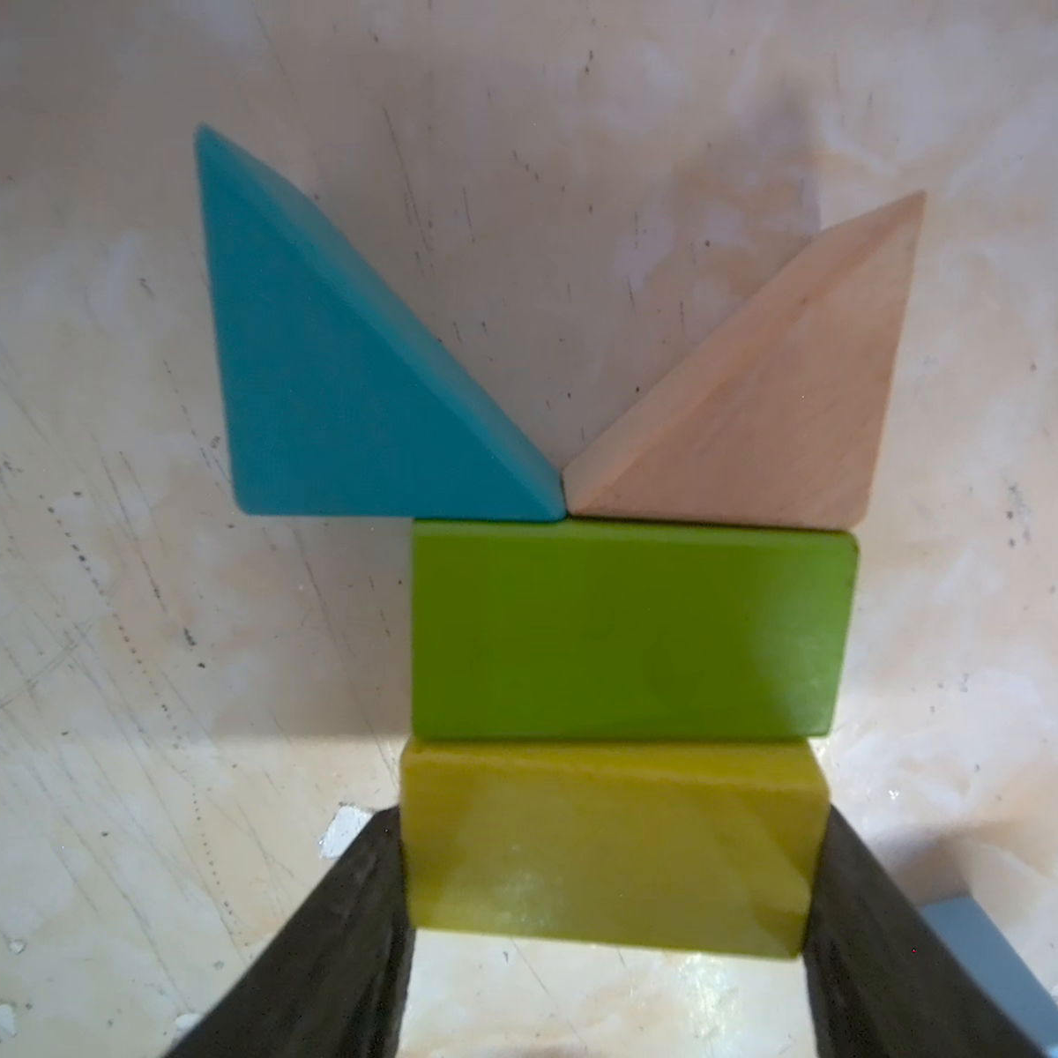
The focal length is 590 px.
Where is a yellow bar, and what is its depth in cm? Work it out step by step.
Location: (610, 795)
Edges: (404, 849), (819, 851)
Span in the image = sqrt((819 - 404)**2 + (851 - 849)**2) = 415 px
Real span ~ 5.7 cm
Depth = focal length * real span / span in the image = 590 * 5.7 / 415 = 8.1 cm
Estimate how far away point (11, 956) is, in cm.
11.4
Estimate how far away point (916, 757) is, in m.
0.124
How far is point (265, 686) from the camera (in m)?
0.107
